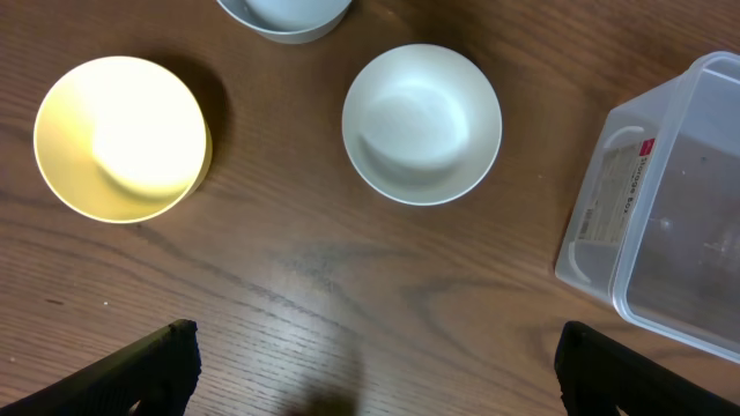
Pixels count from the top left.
left or right the yellow bowl @ (121, 138) = Left
left or right the white bowl @ (422, 111) = Right
camera range to the yellow bowl @ (121, 138) = 31 cm
